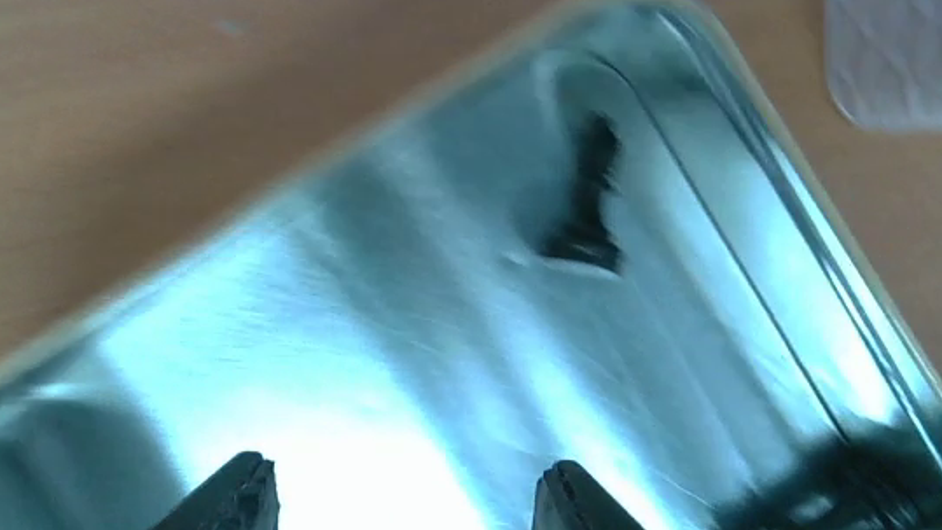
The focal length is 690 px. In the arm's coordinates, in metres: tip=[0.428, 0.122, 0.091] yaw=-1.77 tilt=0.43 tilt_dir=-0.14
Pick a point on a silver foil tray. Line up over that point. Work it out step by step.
Silver foil tray: at (378, 334)
Going straight down, the gripper lands at: (423, 363)
Gap right in the picture ≈ -0.012 m
Gap up in the picture ≈ 0.007 m
Picture right, in the arm's axes = (cos(yaw), sin(yaw)) = (cos(-1.77), sin(-1.77)) = (-0.198, -0.980)
Picture up, in the arm's axes = (-sin(yaw), cos(yaw)) = (0.980, -0.198)
Move = gap right * picture right + gap up * picture up = -0.012 * (-0.198, -0.980) + 0.007 * (0.980, -0.198) = (0.009, 0.010) m
Target = tip + move = (0.428, 0.122) + (0.009, 0.010) = (0.437, 0.132) m
Length of the move = sqrt(0.009^2 + 0.010^2) = 0.013 m
Lined up before moving (within 0.02 m)? 0.013 < 0.02, so yes
